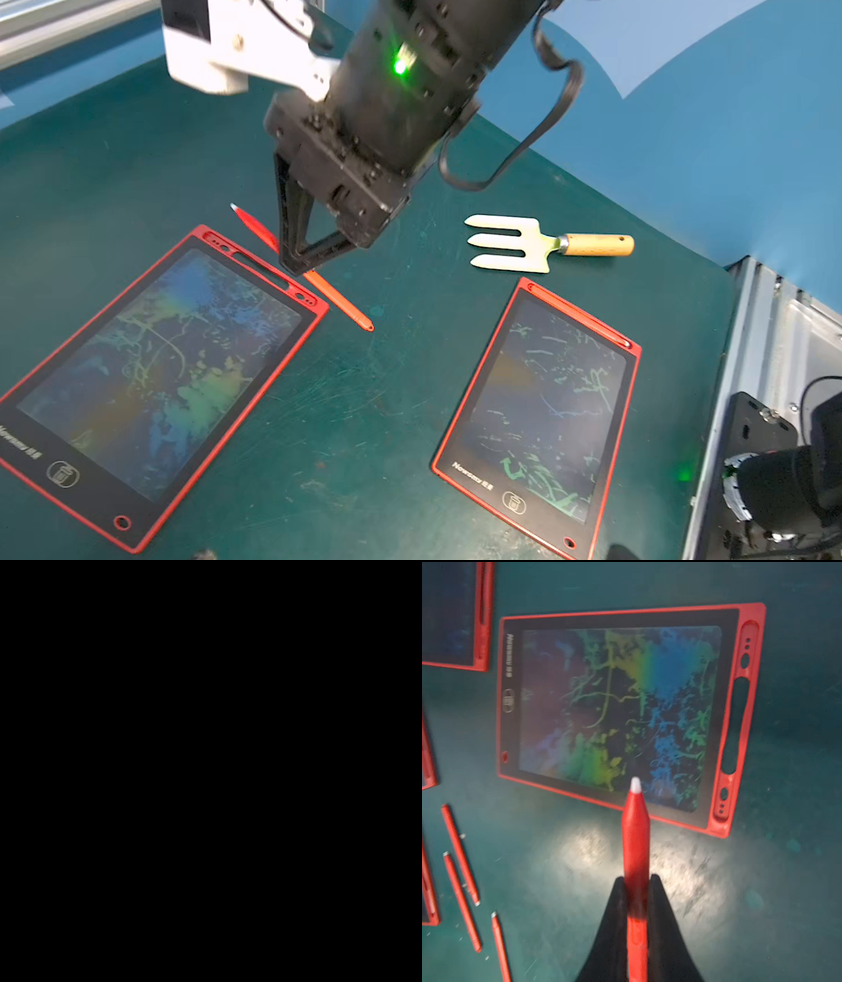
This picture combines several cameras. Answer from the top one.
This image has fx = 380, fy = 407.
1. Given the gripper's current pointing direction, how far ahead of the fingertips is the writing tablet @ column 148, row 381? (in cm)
Approx. 18.3 cm.
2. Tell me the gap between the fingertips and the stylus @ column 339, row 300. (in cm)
Approx. 27.7 cm.
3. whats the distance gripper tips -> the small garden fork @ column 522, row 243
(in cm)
Approx. 37.9 cm.
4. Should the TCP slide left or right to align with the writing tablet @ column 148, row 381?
Left.
